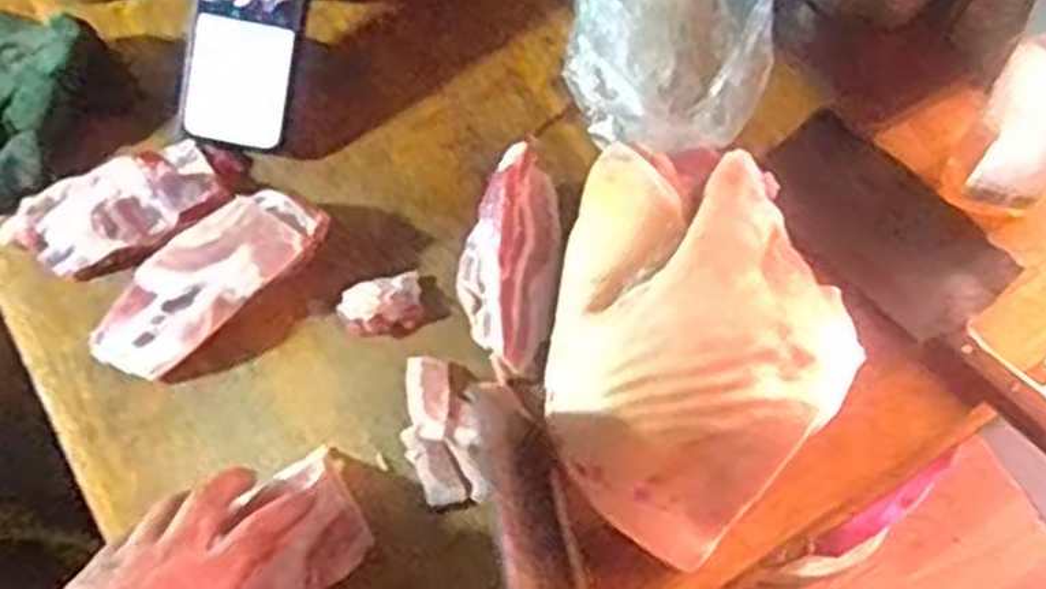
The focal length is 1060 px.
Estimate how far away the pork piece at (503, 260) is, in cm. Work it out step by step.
Opposite edges: (528, 143), (495, 375)
Actual span ≈ 16.2 cm
Apparent span = √((528 - 495)² + (375 - 143)²) = 234 px
Depth = focal length × actual span / apparent span = 1060 × 16.2 / 234 = 73.4 cm
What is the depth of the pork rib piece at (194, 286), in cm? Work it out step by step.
Opposite edges: (100, 364), (298, 199)
Actual span ≈ 17.8 cm
Apparent span = √((298 - 100)² + (364 - 199)²) = 258 px
Depth = focal length × actual span / apparent span = 1060 × 17.8 / 258 = 73.1 cm
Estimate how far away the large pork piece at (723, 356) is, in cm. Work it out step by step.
Opposite edges: (653, 157), (653, 558)
Actual span ≈ 25.7 cm
Apparent span = 558 - 157 = 401 px
Depth = focal length × actual span / apparent span = 1060 × 25.7 / 401 = 67.9 cm
